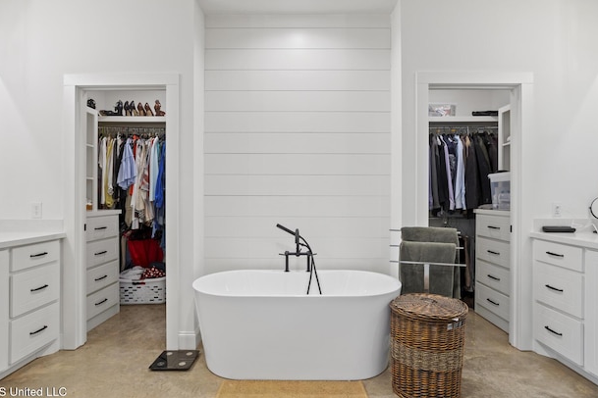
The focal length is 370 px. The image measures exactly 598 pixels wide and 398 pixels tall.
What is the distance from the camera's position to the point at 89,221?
10.5 ft

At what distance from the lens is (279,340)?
2.29m

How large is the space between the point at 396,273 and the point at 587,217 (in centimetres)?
148

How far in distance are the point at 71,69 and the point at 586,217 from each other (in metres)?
4.07

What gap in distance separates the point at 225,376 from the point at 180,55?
231 cm

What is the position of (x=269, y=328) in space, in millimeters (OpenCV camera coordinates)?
(-182, 801, 2272)

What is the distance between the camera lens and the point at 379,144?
3084 mm

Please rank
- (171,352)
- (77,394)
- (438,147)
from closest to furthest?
(77,394) < (171,352) < (438,147)

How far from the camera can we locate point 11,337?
7.55ft

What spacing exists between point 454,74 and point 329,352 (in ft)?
7.21

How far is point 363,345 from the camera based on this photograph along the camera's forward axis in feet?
7.60

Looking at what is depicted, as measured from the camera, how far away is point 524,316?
2792 mm

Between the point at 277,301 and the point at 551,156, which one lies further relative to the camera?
the point at 551,156

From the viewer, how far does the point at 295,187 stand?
309 centimetres

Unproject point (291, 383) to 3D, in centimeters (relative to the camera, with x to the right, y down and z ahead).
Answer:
(-5, 114, 228)

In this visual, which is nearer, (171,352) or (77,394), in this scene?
(77,394)

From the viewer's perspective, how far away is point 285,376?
232 cm

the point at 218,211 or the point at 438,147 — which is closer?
the point at 218,211

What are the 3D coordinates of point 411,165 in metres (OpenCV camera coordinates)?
(0.85, -0.26, 2.82)

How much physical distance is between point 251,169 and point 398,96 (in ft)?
4.26

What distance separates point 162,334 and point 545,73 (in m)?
3.65

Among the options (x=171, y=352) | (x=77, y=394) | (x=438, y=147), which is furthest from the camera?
(x=438, y=147)

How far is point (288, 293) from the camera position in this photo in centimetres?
290
